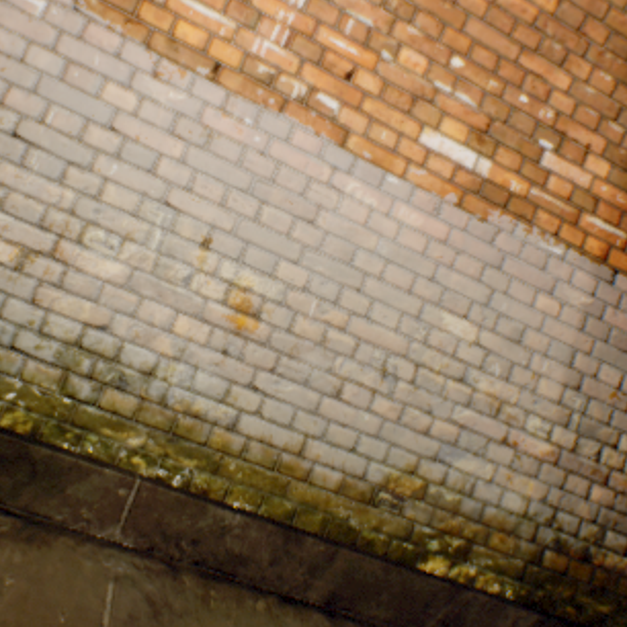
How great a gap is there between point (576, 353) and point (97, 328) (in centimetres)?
227

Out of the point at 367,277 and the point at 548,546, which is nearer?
the point at 367,277

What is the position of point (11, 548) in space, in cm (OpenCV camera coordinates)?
(-99, 76, 212)

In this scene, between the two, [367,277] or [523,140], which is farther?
[523,140]

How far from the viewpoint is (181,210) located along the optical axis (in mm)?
2596

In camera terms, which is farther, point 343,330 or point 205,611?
point 343,330

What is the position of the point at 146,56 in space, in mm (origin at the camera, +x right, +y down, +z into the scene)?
(-680, -1043, 2514)

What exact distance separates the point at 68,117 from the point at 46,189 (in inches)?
11.6

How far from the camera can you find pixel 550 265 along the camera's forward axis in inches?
129

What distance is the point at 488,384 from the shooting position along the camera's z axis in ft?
10.4

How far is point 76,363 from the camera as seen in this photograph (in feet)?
8.09

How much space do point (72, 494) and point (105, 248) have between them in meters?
0.92

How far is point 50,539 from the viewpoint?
222cm

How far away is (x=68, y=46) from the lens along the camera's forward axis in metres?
2.40

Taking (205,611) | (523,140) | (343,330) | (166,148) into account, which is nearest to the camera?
(205,611)

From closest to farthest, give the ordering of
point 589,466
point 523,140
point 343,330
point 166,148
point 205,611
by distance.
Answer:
point 205,611 → point 166,148 → point 343,330 → point 523,140 → point 589,466

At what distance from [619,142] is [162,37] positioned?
2286mm

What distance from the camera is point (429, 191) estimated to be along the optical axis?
3012 mm

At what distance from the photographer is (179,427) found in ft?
8.60

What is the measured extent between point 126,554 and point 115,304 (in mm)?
910

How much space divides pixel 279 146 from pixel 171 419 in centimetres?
121

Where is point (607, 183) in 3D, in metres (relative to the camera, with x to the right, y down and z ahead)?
(1.44, -0.66, 3.36)

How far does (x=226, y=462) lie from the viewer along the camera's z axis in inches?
106
